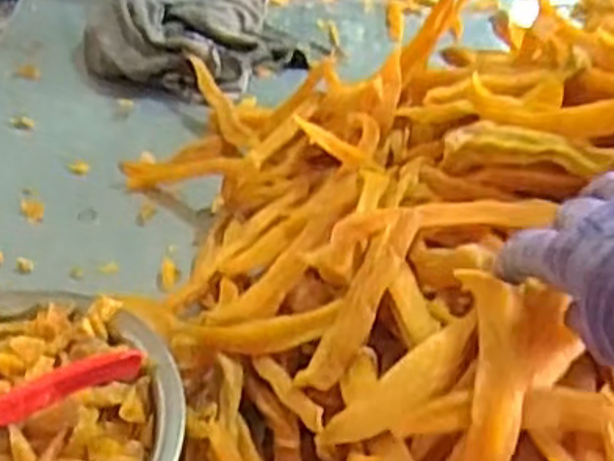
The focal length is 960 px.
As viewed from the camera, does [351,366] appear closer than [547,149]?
Yes

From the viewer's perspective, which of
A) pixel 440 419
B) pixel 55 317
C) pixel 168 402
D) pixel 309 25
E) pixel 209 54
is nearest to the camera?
pixel 440 419

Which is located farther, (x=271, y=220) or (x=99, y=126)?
(x=99, y=126)

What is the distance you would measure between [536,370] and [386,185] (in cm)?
19.8

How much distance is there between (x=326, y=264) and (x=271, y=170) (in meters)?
0.213

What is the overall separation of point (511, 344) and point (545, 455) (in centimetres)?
5.7

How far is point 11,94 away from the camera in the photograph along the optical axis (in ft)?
3.142

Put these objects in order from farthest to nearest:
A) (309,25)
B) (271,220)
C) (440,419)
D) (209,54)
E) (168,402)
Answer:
1. (309,25)
2. (209,54)
3. (271,220)
4. (168,402)
5. (440,419)

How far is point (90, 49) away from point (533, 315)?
638mm

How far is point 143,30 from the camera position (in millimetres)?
967

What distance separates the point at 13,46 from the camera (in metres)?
1.043

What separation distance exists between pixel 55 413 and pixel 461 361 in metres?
0.220

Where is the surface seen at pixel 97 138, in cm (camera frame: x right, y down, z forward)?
(-19.9, -8.7, 90.3)

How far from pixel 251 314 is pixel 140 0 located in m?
0.509

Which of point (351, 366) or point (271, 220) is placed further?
point (271, 220)

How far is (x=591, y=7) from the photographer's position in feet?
3.434

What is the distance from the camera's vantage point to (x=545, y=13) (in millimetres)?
771

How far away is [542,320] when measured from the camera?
0.498 meters

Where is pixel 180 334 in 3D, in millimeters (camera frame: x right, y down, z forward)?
(-80, 66, 599)

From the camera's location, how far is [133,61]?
94.5cm

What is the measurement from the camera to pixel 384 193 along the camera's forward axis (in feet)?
2.109

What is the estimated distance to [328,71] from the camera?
2.716 ft

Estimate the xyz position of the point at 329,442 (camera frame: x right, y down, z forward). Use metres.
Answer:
(0.012, 0.115, 0.519)
